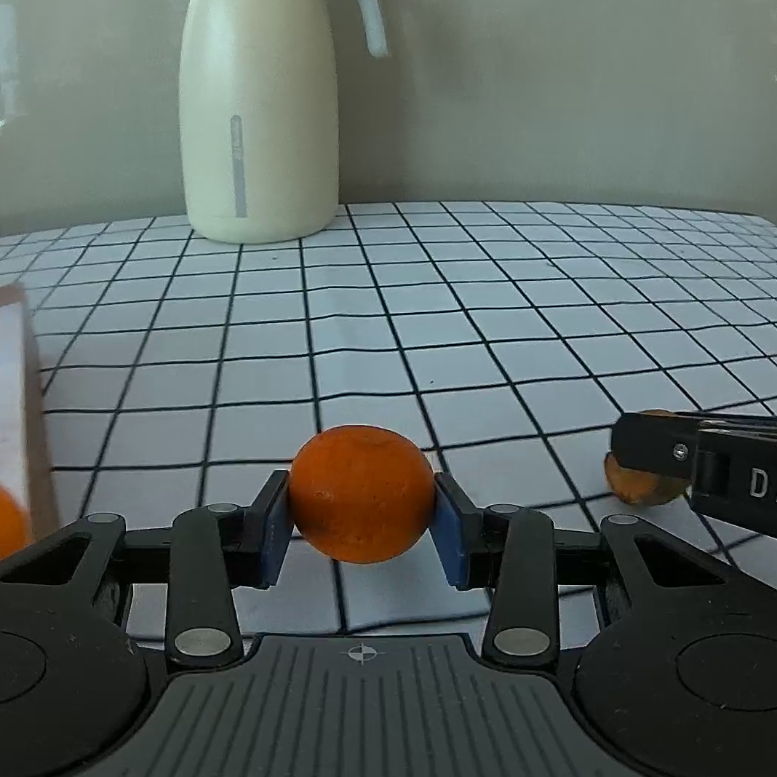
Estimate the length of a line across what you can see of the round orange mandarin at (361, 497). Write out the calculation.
True size ~ 3.5 cm
Endpoints: (361, 425), (361, 564)
Apparent size = 564 - 425 = 139 px
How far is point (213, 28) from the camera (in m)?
0.344
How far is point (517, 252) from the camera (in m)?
0.415
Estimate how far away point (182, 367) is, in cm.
27.2
